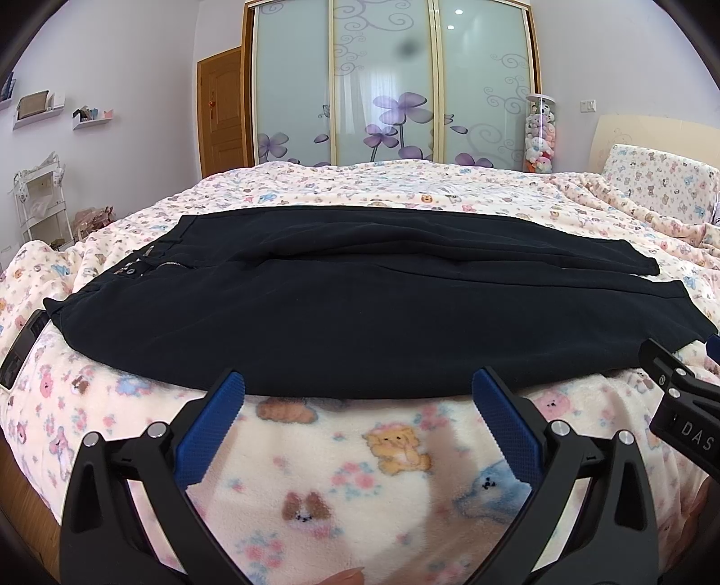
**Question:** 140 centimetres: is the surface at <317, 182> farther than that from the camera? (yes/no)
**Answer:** no

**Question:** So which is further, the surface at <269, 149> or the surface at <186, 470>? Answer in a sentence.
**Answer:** The farther one is the surface at <269, 149>.

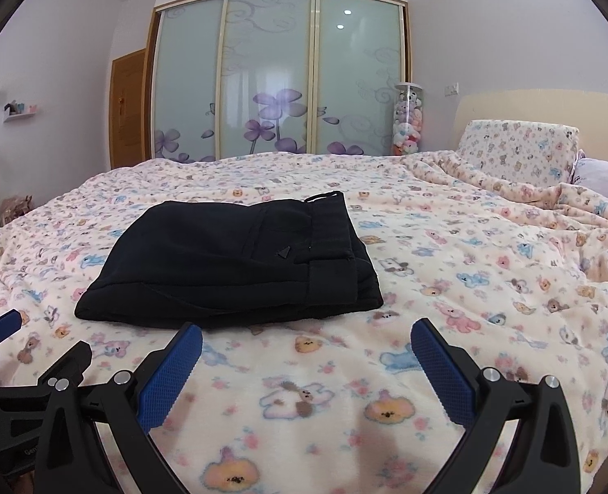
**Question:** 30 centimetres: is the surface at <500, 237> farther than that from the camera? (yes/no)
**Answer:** yes

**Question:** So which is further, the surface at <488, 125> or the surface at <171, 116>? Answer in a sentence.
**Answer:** The farther one is the surface at <171, 116>.

